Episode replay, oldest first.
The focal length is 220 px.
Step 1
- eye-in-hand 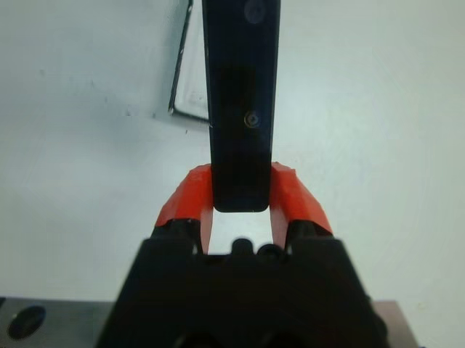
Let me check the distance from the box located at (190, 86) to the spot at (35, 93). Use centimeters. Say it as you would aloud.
twelve centimetres
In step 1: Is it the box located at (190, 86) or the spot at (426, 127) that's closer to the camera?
the box located at (190, 86)
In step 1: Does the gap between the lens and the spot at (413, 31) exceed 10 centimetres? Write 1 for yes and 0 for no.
1
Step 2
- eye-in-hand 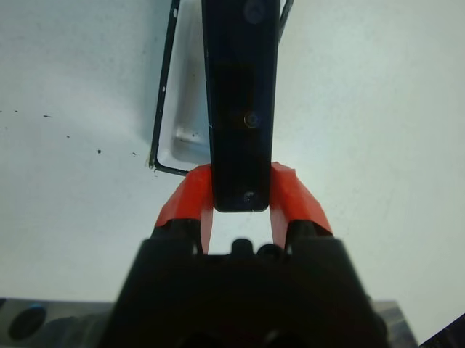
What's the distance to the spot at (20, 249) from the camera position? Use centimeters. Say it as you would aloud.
sixteen centimetres
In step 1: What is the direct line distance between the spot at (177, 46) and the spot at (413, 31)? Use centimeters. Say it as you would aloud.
twenty-four centimetres
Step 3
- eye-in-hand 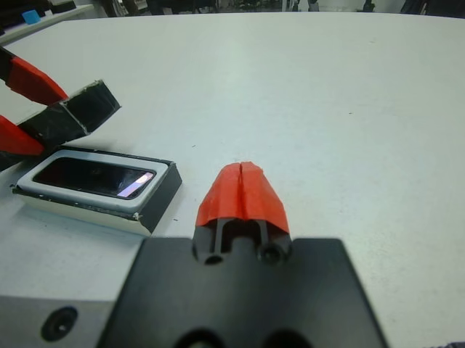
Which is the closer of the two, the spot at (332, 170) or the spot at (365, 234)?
the spot at (365, 234)
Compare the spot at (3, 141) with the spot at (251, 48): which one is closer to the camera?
the spot at (3, 141)
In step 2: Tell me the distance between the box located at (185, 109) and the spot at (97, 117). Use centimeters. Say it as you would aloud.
five centimetres
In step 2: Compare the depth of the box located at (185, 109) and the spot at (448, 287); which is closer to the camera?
the box located at (185, 109)
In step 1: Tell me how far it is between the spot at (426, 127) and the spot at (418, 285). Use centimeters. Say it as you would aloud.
twenty-one centimetres
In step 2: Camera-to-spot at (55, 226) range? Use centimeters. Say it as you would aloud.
sixteen centimetres
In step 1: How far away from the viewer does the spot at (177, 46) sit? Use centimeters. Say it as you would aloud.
seventeen centimetres
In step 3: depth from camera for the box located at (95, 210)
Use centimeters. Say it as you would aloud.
thirteen centimetres
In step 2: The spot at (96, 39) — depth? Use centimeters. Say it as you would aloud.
ten centimetres
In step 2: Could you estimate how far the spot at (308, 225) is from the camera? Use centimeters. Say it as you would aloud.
seven centimetres
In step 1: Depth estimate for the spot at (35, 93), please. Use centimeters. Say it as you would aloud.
sixteen centimetres
